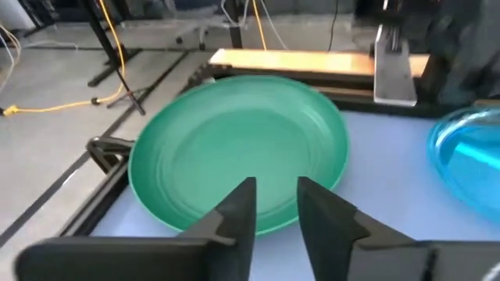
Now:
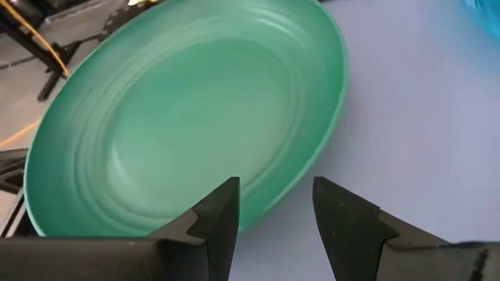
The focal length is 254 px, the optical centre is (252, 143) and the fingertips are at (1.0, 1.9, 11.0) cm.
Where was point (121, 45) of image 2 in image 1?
[209, 93]
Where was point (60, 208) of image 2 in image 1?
[144, 189]
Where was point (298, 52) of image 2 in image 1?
[320, 138]
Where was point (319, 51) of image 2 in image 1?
[333, 141]
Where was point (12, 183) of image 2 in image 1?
[107, 160]
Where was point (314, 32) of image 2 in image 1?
[332, 129]
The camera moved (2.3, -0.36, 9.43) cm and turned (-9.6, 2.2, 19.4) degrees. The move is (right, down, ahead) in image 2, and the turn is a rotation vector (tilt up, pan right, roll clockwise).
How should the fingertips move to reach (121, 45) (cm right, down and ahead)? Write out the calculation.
Same point in image 1: (209, 93)
Lens distortion: small
Without the rotation = (209, 93) rotated by (9.6, -2.2, -19.4) degrees = (175, 67)
Shift in x = 175 - 121 = 54 px
Pixels from centre = 175 - 252 = -77 px
Depth = (focal length × move right - pixels from centre × move ahead) / shift = (254 × 2.3 - (-77) × 9.43) / 54 = (584.2 - (-726.11)) / 54 = 1310.31 / 54 = 24.3 cm
Right of the camera ≈ -12.7 cm
Down from the camera ≈ -9.5 cm
Offset = (right, down, depth) - fingertips = (-12.7, -9.5, 24.3) - (1.0, 1.9, 11.0) = (-13.7, -11.4, 13.3) cm
Between the fingers? no
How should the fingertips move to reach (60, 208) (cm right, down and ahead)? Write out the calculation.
Same point in image 1: (144, 189)
Lens distortion: small
Without the rotation = (144, 189) rotated by (9.6, -2.2, -19.4) degrees = (150, 181)
Shift in x = 150 - 60 = 90 px
Pixels from centre = 150 - 252 = -102 px
Depth = (focal length × move right - pixels from centre × move ahead) / shift = (254 × 2.3 - (-102) × 9.43) / 90 = (584.2 - (-961.86)) / 90 = 1546.06 / 90 = 17.2 cm
Right of the camera ≈ -13.2 cm
Down from the camera ≈ 4.5 cm
Offset = (right, down, depth) - fingertips = (-13.2, 4.5, 17.2) - (1.0, 1.9, 11.0) = (-14.2, 2.6, 6.2) cm
Between the fingers? no
